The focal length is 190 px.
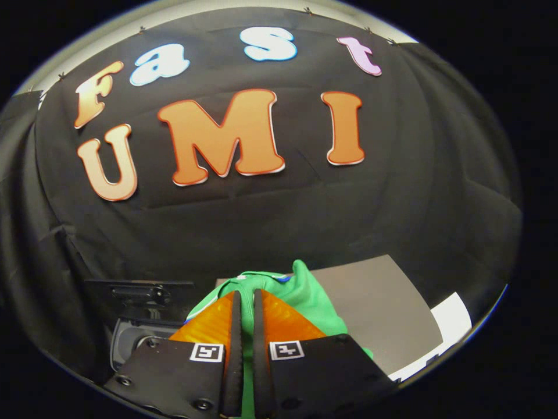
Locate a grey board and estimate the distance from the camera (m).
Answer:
(376, 314), 0.361 m

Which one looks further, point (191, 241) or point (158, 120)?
point (191, 241)

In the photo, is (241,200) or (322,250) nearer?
(241,200)

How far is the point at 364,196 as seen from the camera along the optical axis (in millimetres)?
690

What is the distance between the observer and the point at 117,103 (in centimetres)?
36.6

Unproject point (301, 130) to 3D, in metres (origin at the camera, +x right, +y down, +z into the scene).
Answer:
(0.081, -0.291, 0.553)

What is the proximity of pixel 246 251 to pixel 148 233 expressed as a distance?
41.7 centimetres

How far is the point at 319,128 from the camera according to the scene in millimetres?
559

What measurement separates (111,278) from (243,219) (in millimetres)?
854

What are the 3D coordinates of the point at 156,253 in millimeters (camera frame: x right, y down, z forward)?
(-522, 222, 665)

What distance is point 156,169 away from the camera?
51.5cm

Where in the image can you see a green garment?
(303, 293)

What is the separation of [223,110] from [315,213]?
1.685 ft

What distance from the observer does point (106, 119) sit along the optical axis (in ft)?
1.23

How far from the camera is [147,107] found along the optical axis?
1.363ft

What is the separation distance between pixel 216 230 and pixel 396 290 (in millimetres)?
662

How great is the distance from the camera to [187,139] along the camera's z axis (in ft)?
1.63

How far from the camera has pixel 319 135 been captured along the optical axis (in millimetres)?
570
